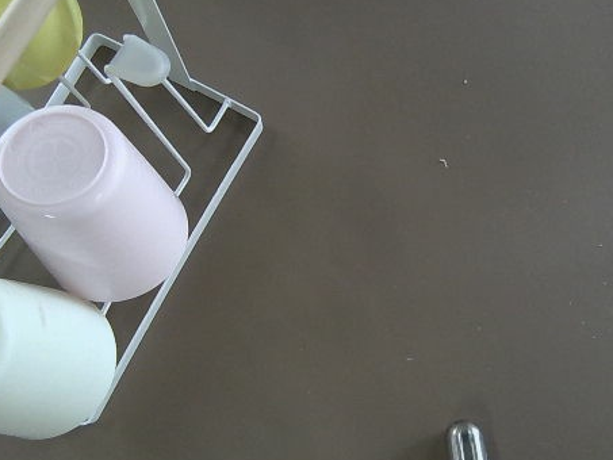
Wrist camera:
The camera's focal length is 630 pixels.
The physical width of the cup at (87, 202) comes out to 6.4 cm.
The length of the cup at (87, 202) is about 10.0 cm.
